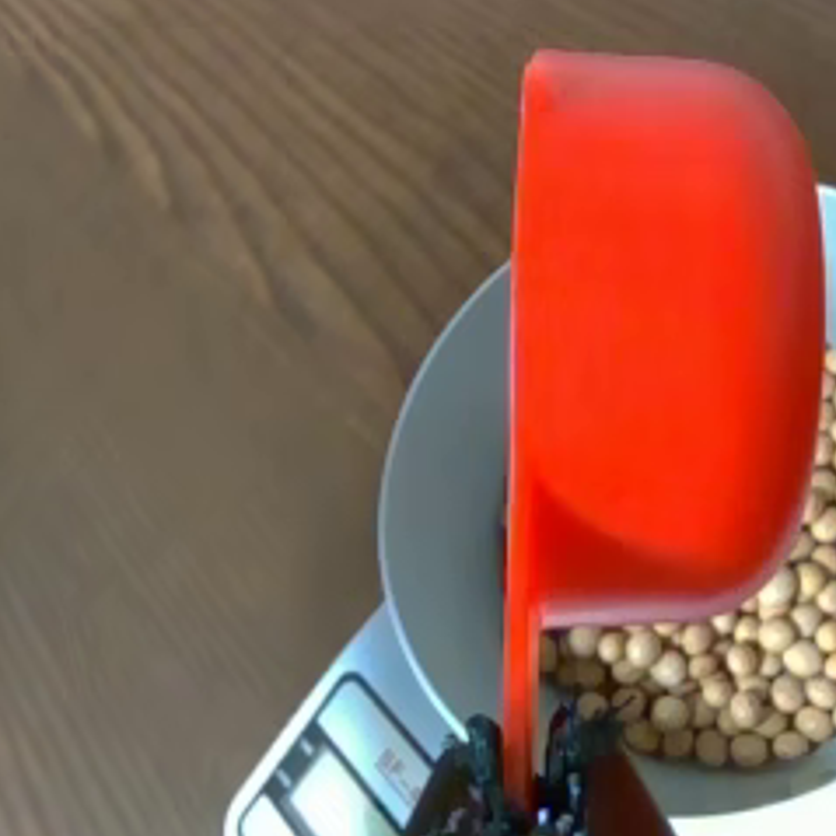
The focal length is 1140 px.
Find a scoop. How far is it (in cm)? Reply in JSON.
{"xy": [669, 218], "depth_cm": 9.6}
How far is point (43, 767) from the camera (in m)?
0.348
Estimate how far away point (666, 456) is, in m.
0.094
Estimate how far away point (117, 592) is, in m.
0.360
